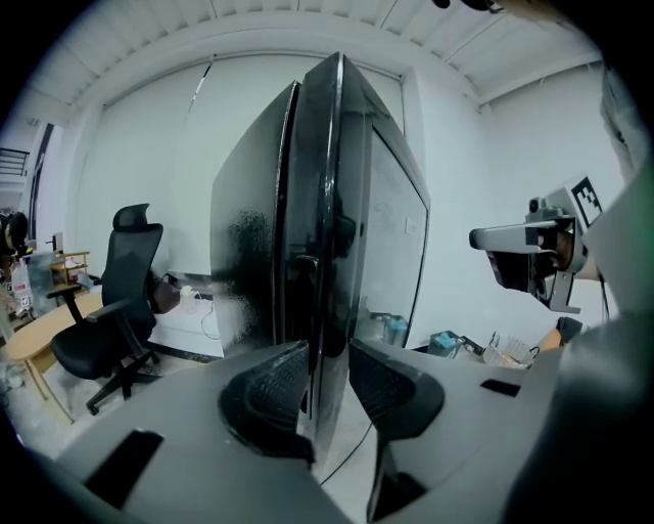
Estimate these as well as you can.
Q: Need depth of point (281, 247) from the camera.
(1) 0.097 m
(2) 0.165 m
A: 1
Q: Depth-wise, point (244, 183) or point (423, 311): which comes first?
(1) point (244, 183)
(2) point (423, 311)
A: 1
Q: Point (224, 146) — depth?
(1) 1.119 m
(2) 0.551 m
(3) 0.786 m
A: 3
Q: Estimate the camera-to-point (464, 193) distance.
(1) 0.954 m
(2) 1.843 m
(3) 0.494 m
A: 1
